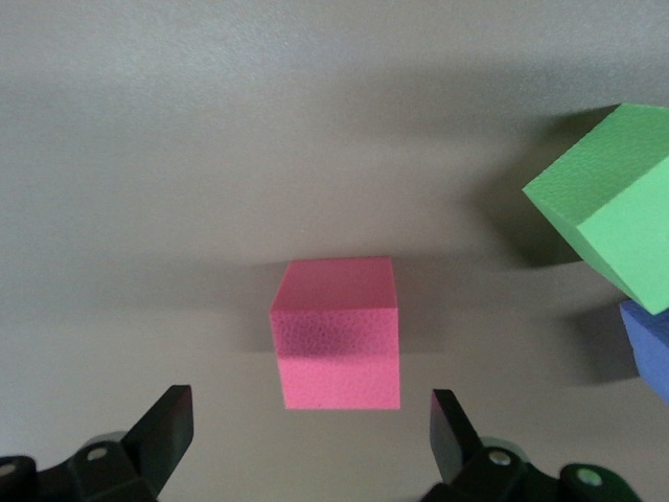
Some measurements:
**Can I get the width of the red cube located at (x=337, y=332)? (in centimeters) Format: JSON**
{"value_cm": 6.0}

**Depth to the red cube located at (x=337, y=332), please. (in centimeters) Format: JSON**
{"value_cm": 19.1}

